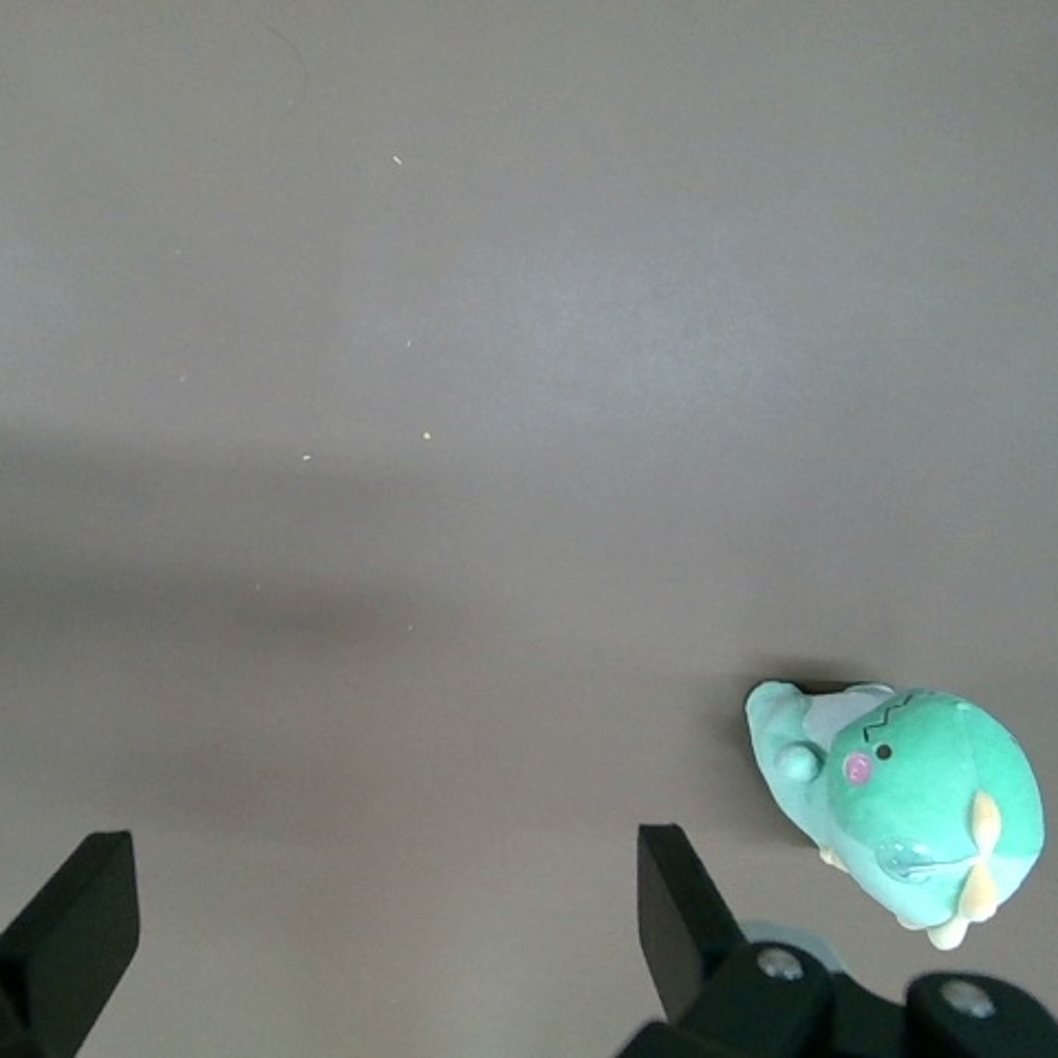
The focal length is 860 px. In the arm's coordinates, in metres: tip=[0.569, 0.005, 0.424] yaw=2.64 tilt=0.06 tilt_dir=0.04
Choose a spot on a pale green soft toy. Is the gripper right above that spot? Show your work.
Pale green soft toy: at (915, 794)
Where the gripper would land: (454, 527)
Error right in the image ~ 0.239 m
Error up in the image ~ -0.116 m
Image right, in the arm's axes = (cos(yaw), sin(yaw)) = (cos(2.64), sin(2.64)) = (-0.877, 0.481)
Image up, in the arm's axes = (-sin(yaw), cos(yaw)) = (-0.481, -0.877)
Move = error right * image right + error up * image up = 0.239 * (-0.877, 0.481) + (-0.116) * (-0.481, -0.877) = (-0.154, 0.217) m
Goal = tip + move = (0.569, 0.005) + (-0.154, 0.217) = (0.415, 0.222) m
Length of the move = sqrt((-0.154)**2 + 0.217**2) = 0.266 m
Lined up (within 0.02 m)? 0.266 >= 0.02, so no
